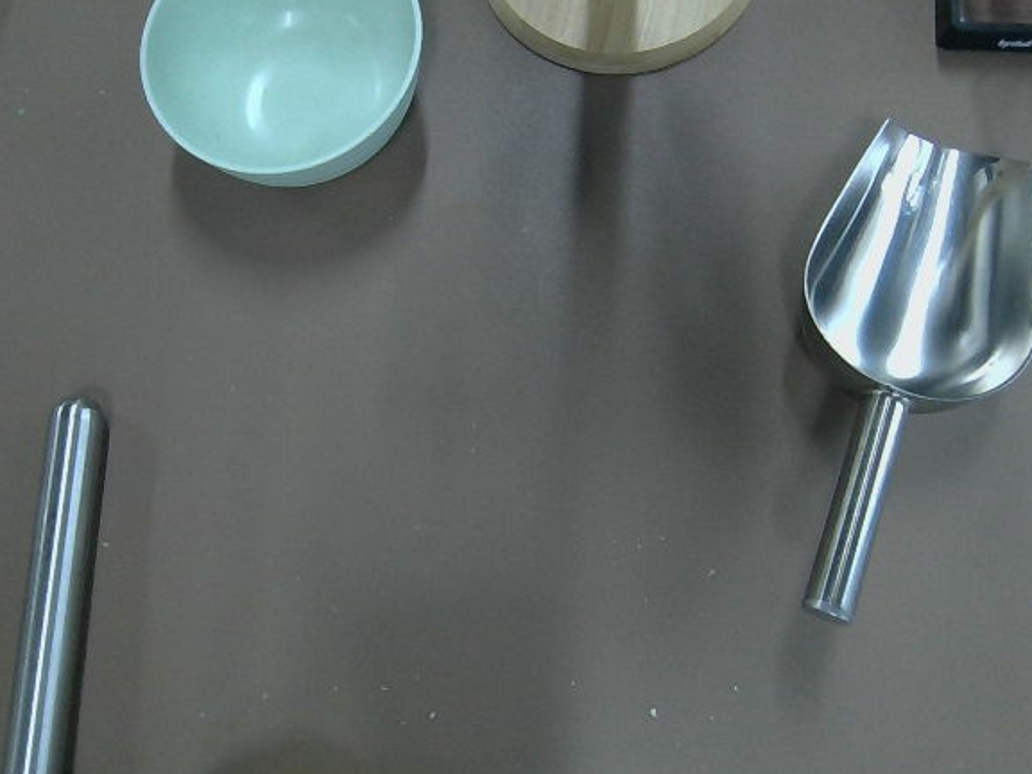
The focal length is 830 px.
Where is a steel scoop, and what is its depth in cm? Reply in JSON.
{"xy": [923, 292], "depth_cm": 36.4}
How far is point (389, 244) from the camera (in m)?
0.42
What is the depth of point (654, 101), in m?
0.42
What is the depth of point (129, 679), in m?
0.38
